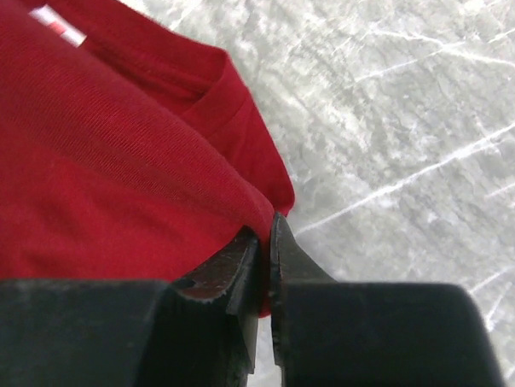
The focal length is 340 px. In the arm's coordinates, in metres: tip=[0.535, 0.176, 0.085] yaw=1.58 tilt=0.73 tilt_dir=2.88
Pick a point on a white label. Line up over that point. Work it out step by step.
White label: at (77, 34)
Going straight down, the gripper lands at: (249, 191)
Gap right in the picture ≈ -0.091 m
Gap up in the picture ≈ 0.090 m
Picture right, in the arm's axes = (cos(yaw), sin(yaw)) = (cos(1.58), sin(1.58)) = (-0.009, 1.000)
Picture up, in the arm's axes = (-sin(yaw), cos(yaw)) = (-1.000, -0.009)
Move = gap right · picture right + gap up · picture up = -0.091 · (-0.009, 1.000) + 0.090 · (-1.000, -0.009) = (-0.089, -0.092) m
Goal = tip + move = (0.535, 0.176) + (-0.089, -0.092) = (0.446, 0.084) m
Distance to move = √((-0.089)² + (-0.092)²) = 0.128 m
Lined up before the move (within 0.02 m)? 0.128 ≥ 0.02, so no
